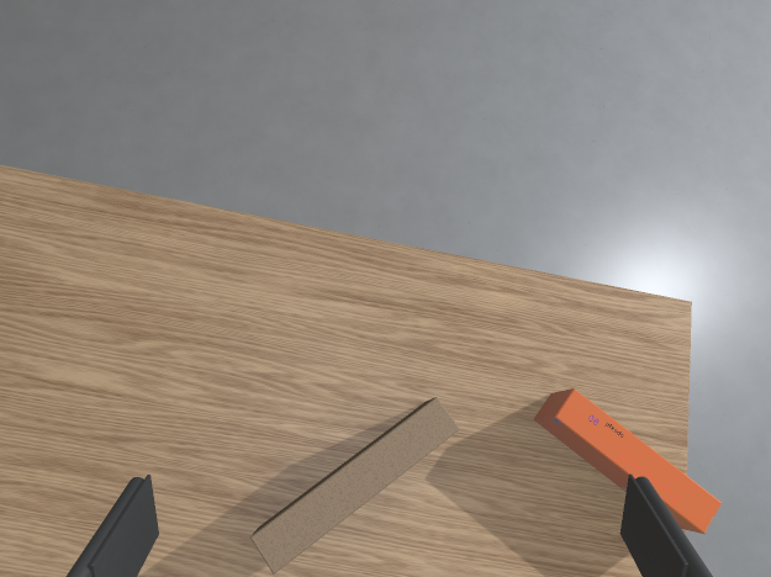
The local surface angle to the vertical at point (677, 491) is 90°.
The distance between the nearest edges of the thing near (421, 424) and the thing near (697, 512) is 6.6 centimetres.
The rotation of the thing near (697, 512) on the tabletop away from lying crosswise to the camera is 38°.
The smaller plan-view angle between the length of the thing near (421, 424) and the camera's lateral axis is 36°.
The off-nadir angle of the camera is 16°.
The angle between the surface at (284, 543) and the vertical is 90°.
